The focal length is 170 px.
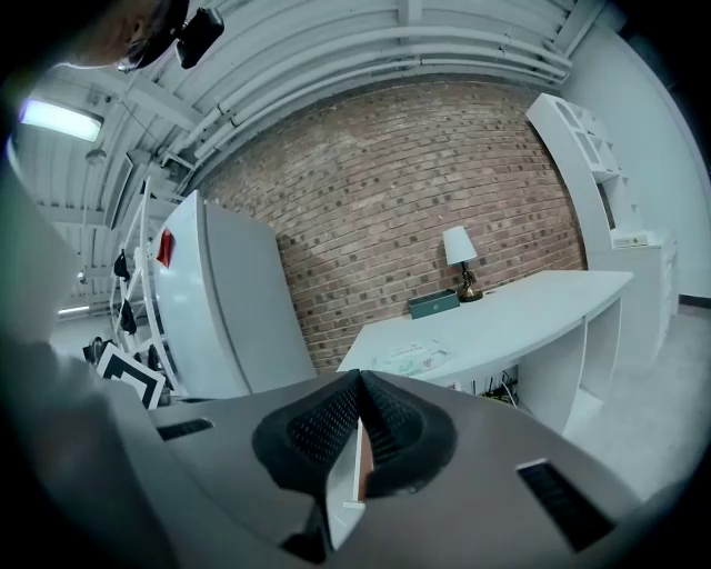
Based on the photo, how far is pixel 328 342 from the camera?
1091mm

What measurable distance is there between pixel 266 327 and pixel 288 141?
142.6cm

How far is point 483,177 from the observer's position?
2.798 feet

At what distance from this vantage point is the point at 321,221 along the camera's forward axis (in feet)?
3.441

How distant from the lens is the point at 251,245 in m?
0.784

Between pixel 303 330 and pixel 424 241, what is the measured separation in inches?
38.59

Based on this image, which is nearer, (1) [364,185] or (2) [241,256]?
(2) [241,256]

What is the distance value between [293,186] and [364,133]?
64.2 centimetres

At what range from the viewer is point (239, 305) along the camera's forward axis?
621 millimetres

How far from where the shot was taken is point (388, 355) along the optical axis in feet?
1.452

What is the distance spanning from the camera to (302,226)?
107.4 cm

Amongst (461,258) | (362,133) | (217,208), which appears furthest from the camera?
(362,133)

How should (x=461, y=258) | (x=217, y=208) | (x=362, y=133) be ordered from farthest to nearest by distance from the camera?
(x=362, y=133), (x=461, y=258), (x=217, y=208)

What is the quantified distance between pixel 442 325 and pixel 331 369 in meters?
0.825

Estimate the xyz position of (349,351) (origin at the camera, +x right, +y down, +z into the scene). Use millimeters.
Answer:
(-42, 274, 670)

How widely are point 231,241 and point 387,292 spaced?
86.8cm

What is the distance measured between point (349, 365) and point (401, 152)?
1266 millimetres

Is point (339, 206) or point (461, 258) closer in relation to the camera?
point (461, 258)

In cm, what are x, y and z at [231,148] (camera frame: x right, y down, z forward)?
(-128.1, -137.6, 115.6)

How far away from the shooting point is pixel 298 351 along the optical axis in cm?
94.4

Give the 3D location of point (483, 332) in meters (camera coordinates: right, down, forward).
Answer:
(0.406, 0.154, 0.467)

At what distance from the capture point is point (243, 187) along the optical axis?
1157 millimetres

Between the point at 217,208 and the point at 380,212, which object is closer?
the point at 217,208
